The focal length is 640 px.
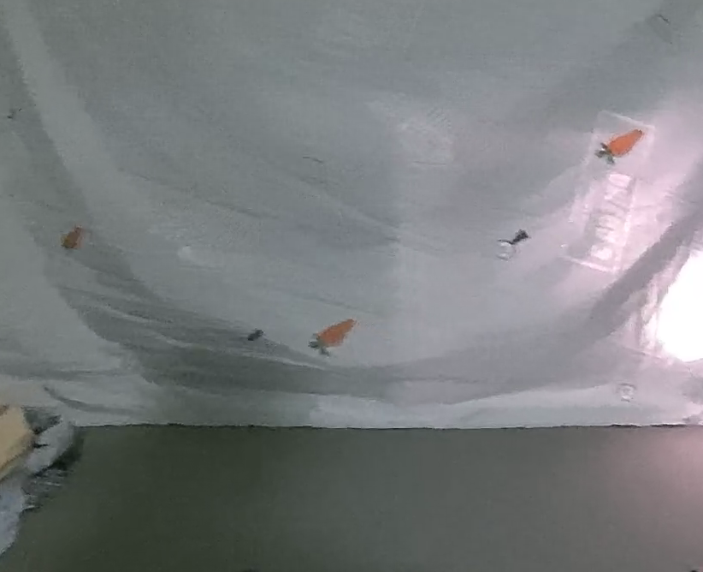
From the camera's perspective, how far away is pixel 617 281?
737 mm

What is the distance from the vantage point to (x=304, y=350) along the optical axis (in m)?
0.83

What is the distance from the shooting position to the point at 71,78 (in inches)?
32.09

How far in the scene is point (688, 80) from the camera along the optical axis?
675 mm

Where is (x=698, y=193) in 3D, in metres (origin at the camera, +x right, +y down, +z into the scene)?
(0.411, -0.131, 0.696)

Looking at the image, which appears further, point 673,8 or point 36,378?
point 36,378

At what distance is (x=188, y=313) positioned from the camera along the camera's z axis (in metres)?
0.85

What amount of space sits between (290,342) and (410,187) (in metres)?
0.25

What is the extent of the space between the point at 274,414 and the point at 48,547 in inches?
14.15

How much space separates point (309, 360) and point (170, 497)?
9.89 inches

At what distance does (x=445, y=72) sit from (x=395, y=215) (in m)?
0.18

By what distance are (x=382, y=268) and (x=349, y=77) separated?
240 mm

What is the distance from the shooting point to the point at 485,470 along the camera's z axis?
69.6 centimetres

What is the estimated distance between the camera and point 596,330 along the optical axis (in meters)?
0.75

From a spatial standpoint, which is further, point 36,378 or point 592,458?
point 36,378

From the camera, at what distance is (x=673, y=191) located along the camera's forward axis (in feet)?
2.30

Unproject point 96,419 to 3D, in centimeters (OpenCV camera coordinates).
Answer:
(-40.0, 18.3, 92.1)

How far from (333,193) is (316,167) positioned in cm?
3.8

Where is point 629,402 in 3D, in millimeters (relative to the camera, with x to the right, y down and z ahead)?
(360, 144, 765)

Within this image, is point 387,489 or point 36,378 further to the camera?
point 36,378

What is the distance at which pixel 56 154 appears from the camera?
2.758ft
